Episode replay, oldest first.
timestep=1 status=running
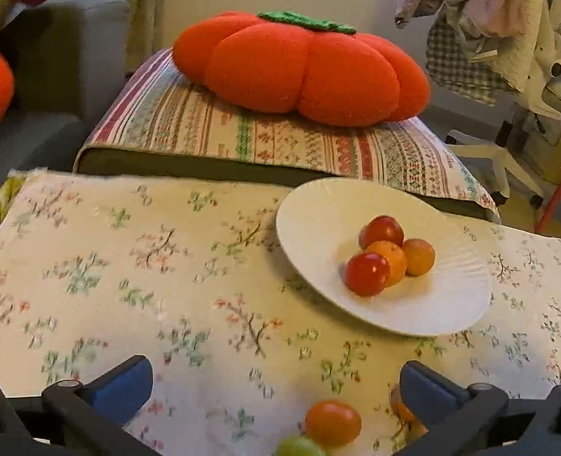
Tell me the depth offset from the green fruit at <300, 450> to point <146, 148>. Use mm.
Roughly 203 mm

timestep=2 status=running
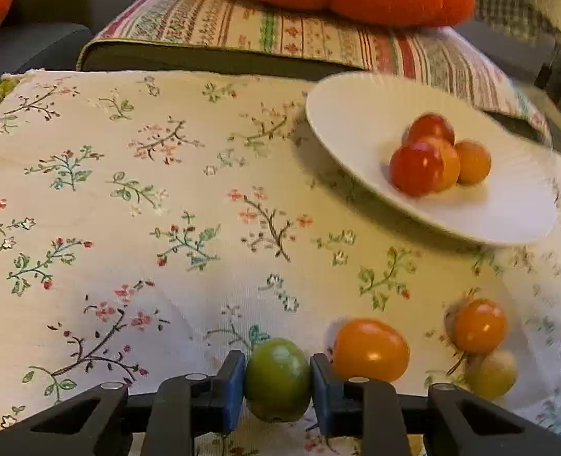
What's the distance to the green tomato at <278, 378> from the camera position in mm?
Roughly 130 mm

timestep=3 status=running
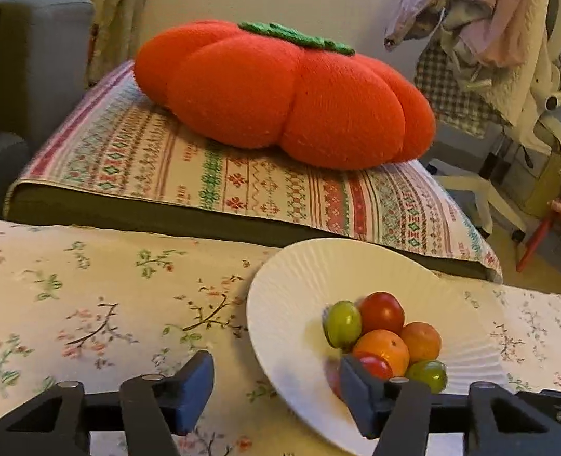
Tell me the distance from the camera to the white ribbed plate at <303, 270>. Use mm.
Roughly 304 mm

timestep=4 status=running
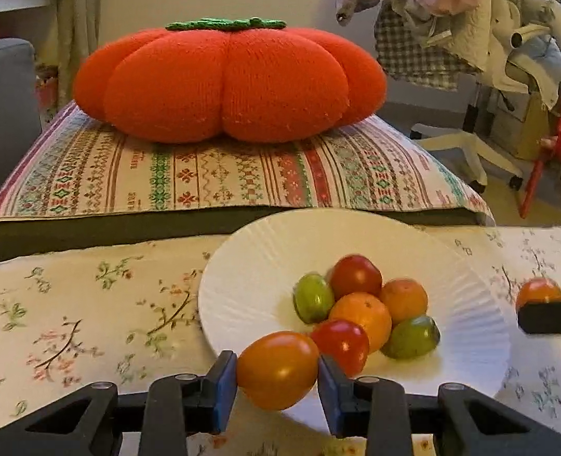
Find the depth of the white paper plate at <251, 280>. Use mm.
Roughly 266 mm

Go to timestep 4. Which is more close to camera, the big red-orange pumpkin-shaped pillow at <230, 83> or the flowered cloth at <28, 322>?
The flowered cloth

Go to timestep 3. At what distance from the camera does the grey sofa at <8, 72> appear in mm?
Roughly 348 mm

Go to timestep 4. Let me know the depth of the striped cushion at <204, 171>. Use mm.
Roughly 352 mm

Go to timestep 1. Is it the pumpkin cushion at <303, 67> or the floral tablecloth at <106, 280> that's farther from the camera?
The pumpkin cushion

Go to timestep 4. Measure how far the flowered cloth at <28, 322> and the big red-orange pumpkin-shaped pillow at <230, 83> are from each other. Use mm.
Roughly 253 mm

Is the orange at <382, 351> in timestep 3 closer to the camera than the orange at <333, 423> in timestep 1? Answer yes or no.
No

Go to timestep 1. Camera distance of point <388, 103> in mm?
Roughly 438 mm

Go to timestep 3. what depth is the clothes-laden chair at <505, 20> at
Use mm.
Roughly 815 mm

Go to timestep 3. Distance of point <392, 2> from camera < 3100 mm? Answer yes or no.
Yes

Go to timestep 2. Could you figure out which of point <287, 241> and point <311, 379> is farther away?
Point <287, 241>

